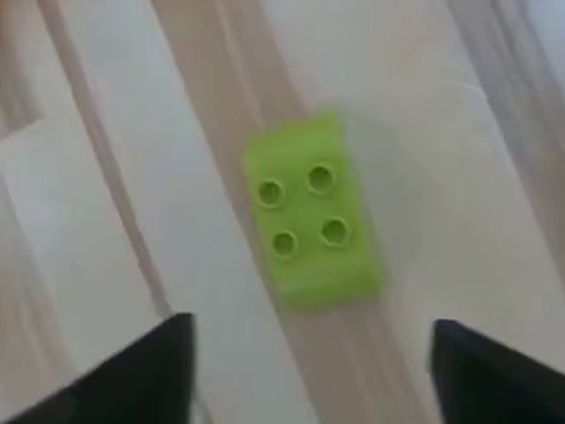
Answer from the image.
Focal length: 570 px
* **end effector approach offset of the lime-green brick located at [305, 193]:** 70 mm.
